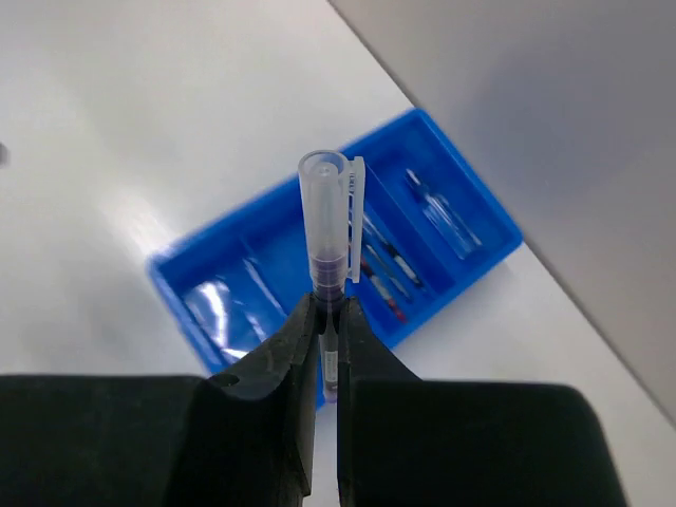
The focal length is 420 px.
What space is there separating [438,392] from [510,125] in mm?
493

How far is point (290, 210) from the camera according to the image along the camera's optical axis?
1.555 ft

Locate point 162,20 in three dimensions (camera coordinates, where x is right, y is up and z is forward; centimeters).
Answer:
(-24.0, 29.8, 53.1)

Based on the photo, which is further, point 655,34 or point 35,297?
point 35,297

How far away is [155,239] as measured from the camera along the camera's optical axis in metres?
0.455

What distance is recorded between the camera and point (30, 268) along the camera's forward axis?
0.421 metres

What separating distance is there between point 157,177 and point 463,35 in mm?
377

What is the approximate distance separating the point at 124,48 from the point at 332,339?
1.783 ft

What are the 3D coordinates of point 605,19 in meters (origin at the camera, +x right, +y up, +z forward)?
(0.205, 0.183, 0.325)

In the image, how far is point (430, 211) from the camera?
1.697 ft

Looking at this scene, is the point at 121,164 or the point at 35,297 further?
the point at 121,164

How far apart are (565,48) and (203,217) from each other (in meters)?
0.400

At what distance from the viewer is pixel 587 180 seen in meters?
0.423

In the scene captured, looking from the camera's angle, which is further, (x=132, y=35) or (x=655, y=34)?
(x=132, y=35)

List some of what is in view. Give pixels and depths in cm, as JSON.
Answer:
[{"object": "tray", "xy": [174, 277], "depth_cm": 40.6}]

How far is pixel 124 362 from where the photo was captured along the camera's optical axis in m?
0.415

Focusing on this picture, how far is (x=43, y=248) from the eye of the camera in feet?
1.406

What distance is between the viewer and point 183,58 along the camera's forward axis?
52.3 cm
